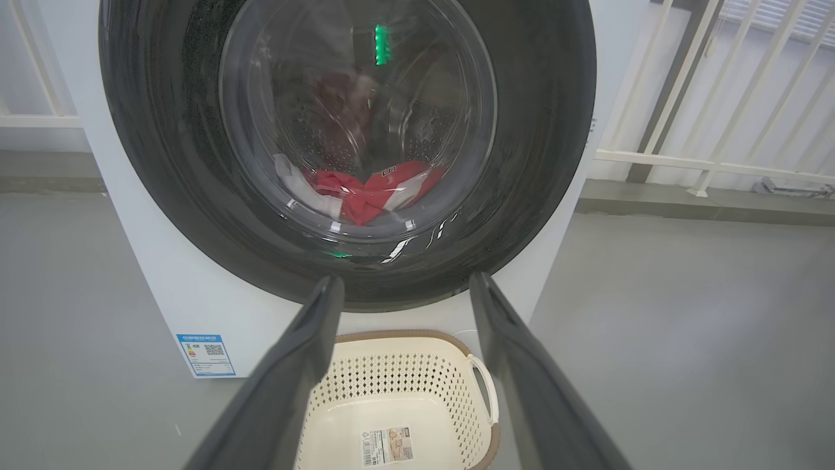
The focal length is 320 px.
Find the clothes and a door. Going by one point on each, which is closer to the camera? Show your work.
Clothes: pixel (372, 192), depth ≈ 45.1 cm
Door: pixel (542, 130), depth ≈ 34.2 cm
Depths: 34.2 < 45.1
Answer: door
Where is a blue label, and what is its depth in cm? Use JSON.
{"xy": [206, 355], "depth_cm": 50.5}
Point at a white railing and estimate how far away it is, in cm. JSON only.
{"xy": [685, 160], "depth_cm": 130.4}
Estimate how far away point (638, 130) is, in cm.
128.9
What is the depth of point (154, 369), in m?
0.52
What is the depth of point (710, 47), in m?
1.11
